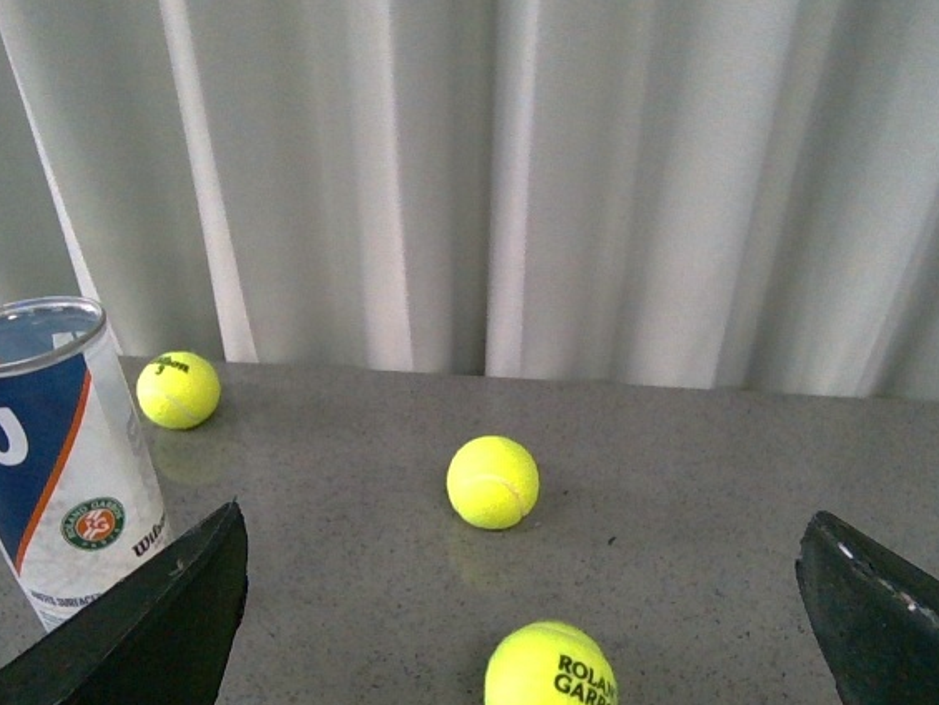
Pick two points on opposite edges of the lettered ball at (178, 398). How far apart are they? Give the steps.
Physical size ≈ 6.6 cm
Edge pixels: (178, 353), (178, 428)
Size in pixels = 428 - 353 = 75 px
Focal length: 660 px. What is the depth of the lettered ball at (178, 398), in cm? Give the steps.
Distance from the camera = focal length * physical size / size in pixels = 660 * 6.6 / 75 = 58.1 cm
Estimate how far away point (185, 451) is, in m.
0.581
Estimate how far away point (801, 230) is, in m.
0.623
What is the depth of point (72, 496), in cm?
30.3
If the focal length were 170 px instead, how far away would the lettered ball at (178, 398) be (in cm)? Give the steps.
Distance from the camera = focal length * physical size / size in pixels = 170 * 6.6 / 75 = 15.0 cm
